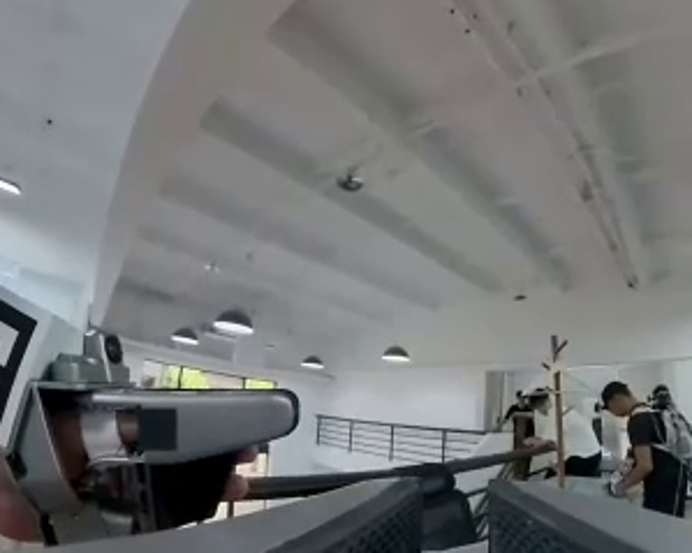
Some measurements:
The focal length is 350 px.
Query: Which one's further back, point <644, 40> or point <401, 47>?
Result: Point <401, 47>
Query: Please tell me whether point <628, 285> or point <494, 100> is farther from the camera.
Result: Point <628, 285>
Query: I'd like the distance from the camera to point <586, 290>. Roughly is fine. Don't use digits.
Result: Four hundred ninety-nine centimetres
